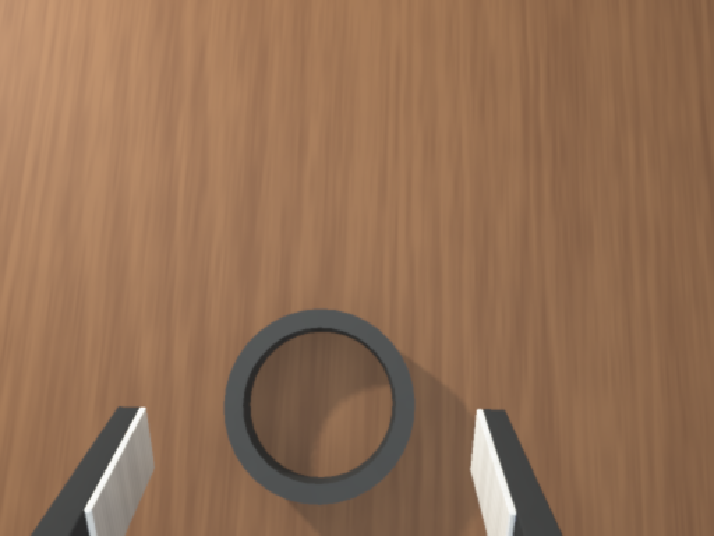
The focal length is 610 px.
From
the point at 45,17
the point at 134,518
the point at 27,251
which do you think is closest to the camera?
the point at 134,518

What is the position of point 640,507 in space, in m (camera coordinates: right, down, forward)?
(0.148, 0.125, 0.317)

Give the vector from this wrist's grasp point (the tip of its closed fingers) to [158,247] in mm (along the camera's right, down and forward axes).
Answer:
(-100, -58, 176)

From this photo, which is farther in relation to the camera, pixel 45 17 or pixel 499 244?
pixel 45 17

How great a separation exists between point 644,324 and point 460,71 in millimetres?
180

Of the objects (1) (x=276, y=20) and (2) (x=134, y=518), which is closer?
(2) (x=134, y=518)

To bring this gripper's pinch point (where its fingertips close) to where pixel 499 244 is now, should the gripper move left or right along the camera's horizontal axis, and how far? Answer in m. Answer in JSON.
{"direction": "right", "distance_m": 0.093}

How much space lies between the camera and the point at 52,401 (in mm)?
323

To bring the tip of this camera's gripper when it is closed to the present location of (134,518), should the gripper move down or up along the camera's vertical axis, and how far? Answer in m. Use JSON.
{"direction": "down", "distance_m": 0.083}

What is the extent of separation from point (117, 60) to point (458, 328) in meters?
0.255

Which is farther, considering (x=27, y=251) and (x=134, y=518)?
(x=27, y=251)

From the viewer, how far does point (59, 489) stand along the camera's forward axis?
31.4 cm

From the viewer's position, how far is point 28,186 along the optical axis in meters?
0.346

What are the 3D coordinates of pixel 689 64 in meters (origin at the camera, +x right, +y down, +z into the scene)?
(0.202, -0.123, 0.367)

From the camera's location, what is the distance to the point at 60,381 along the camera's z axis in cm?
32.5

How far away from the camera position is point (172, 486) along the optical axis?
31.5 centimetres

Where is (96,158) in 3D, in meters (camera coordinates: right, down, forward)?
(-0.150, -0.063, 0.350)

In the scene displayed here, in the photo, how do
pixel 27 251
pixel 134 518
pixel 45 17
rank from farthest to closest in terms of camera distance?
pixel 45 17 > pixel 27 251 > pixel 134 518

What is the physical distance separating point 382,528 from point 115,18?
33.2 centimetres

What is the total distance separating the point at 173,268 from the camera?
338 millimetres

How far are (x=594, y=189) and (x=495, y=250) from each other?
0.070m

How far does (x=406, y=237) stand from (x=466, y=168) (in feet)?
0.180

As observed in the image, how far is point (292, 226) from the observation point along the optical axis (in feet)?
1.128

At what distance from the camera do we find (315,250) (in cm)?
34.1

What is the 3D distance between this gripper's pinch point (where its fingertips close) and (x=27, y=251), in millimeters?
251

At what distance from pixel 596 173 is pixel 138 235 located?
265 mm

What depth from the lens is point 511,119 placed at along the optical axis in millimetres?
359
